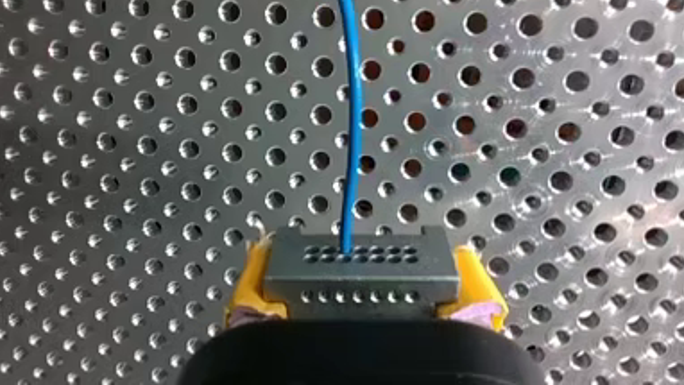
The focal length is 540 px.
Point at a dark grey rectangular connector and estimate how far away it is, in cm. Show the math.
Pixel: (389, 282)
Opposite edges: (265, 273), (457, 273)
Apparent size = 457 - 265 = 192 px
True size ≈ 4.4 cm
Depth = focal length * true size / apparent size = 540 * 4.4 / 192 = 12.4 cm
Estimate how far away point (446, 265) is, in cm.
12.4
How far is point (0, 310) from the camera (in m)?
0.285
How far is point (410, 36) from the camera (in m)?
0.215
